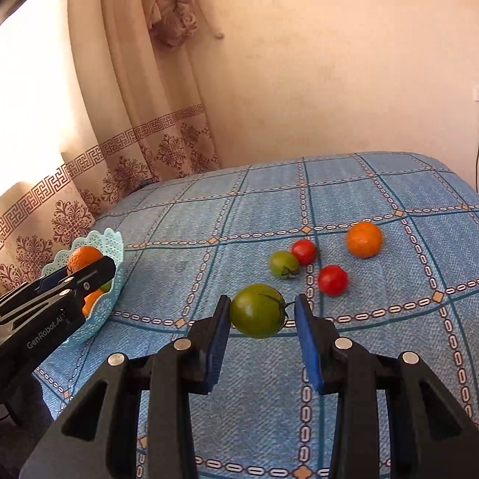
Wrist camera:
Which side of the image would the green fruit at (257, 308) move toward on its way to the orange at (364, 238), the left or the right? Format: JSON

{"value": "right"}

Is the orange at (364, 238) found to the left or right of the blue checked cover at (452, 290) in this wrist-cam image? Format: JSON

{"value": "left"}

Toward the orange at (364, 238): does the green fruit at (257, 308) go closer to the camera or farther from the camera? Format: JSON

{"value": "farther"}

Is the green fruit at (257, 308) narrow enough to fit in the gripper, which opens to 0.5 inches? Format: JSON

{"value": false}

